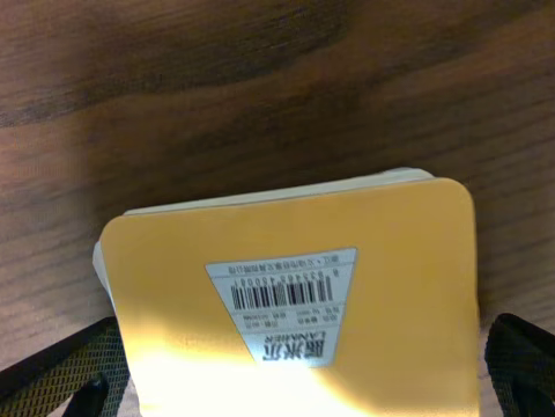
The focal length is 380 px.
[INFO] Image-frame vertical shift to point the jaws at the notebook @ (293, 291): up
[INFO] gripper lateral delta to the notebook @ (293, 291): left by 0.1 inches
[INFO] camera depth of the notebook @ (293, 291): 3.1 inches
